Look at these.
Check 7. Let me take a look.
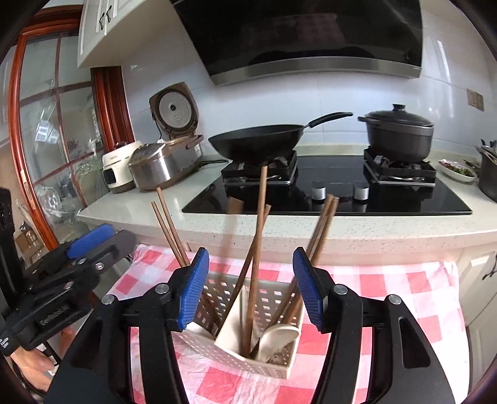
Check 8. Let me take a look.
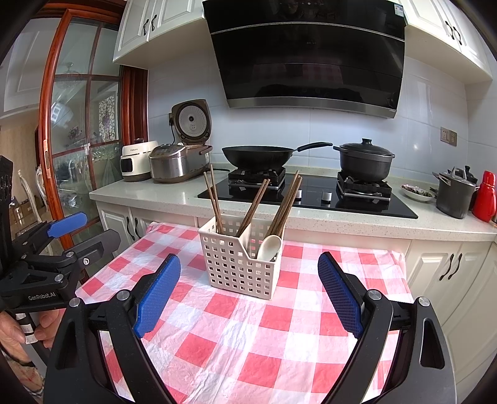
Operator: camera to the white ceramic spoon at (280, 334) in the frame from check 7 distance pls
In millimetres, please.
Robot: About 159 mm
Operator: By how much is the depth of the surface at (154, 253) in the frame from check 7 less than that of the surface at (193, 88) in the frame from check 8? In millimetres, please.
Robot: 546 mm
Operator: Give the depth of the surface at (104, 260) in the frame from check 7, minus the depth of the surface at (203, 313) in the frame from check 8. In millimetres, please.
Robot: -226 mm
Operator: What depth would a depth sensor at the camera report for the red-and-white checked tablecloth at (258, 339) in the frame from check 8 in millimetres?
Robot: About 276 mm
